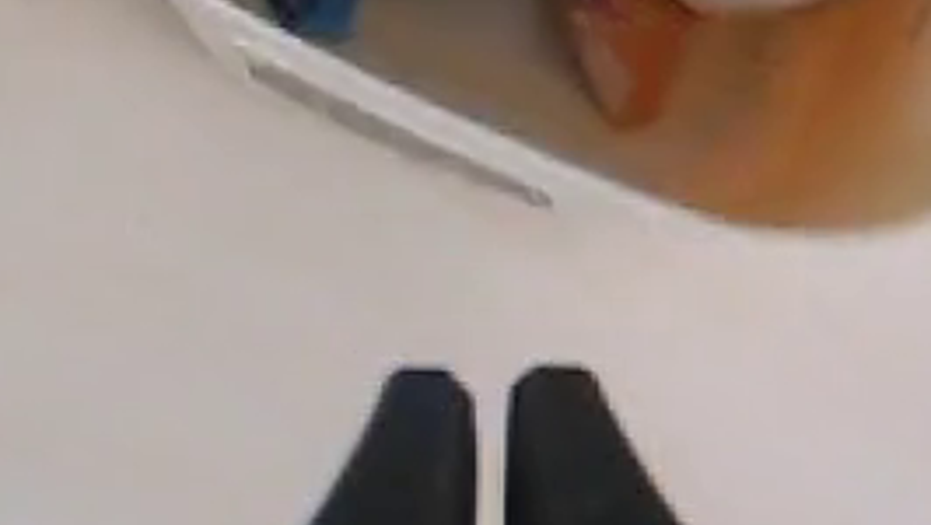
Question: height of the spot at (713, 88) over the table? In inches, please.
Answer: 0.7

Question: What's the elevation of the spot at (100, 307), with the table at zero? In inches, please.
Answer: 0.0

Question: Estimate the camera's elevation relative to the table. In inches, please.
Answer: 15.2

